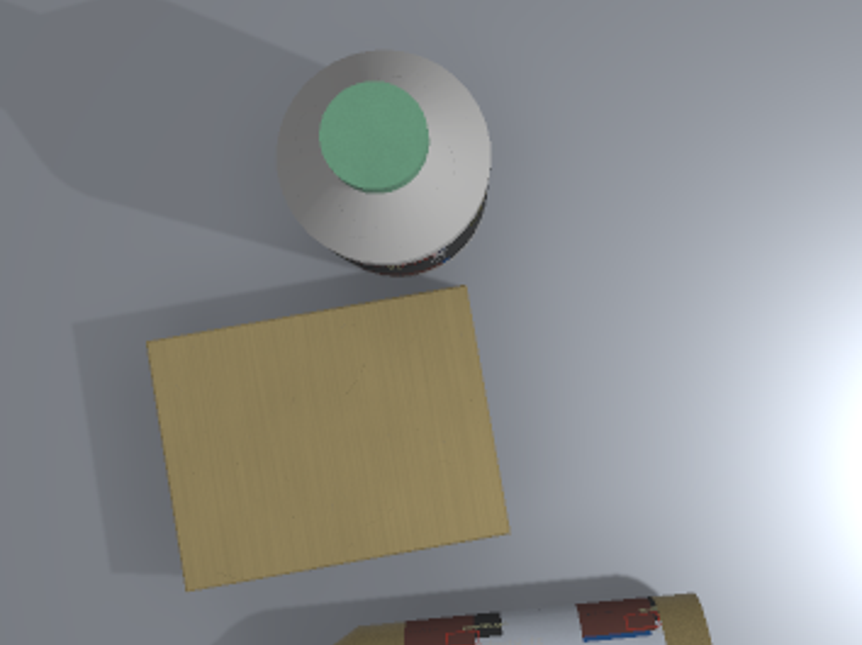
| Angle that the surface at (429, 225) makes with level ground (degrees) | 55 |
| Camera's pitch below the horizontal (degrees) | 88 |
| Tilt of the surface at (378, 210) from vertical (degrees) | 35 |
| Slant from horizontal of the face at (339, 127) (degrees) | 0 |
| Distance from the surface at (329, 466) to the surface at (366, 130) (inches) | 6 |
